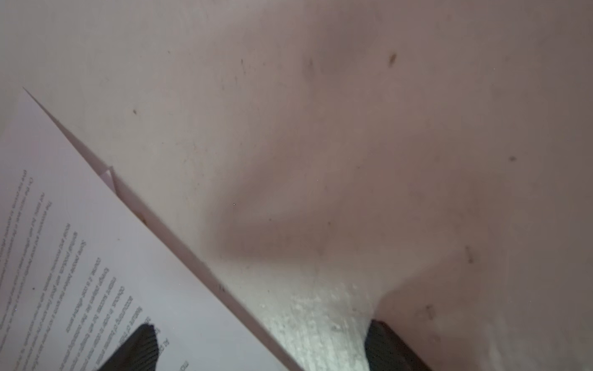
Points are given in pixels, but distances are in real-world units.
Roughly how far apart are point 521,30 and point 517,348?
0.273 ft

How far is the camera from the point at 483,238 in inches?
3.58

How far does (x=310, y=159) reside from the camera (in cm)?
10.2

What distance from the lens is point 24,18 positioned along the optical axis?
137 mm

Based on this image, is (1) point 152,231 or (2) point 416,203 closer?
(2) point 416,203

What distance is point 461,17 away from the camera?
8.6 centimetres

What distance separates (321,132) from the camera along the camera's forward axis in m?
0.100

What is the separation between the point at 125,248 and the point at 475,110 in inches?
5.93

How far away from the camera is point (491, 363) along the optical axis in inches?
3.70

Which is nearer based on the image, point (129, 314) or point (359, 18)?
point (359, 18)

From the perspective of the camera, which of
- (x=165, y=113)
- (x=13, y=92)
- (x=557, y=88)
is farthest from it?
(x=13, y=92)

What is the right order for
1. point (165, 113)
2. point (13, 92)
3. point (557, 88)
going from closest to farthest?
point (557, 88), point (165, 113), point (13, 92)

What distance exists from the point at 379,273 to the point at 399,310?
1.3 centimetres

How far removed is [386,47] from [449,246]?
0.061 metres

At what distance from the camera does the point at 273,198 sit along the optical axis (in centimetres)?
10.7

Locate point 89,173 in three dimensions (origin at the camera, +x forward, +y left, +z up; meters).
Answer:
(0.133, 0.107, 0.006)

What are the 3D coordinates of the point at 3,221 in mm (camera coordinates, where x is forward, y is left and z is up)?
(159, 190, -22)

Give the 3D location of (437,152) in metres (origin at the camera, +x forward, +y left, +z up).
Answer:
(0.091, -0.042, 0.010)

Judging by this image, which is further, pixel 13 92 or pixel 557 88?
pixel 13 92

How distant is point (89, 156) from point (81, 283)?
6.7cm

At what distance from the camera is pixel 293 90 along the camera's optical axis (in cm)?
10.1

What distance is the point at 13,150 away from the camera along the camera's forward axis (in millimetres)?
150

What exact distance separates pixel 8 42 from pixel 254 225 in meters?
0.181
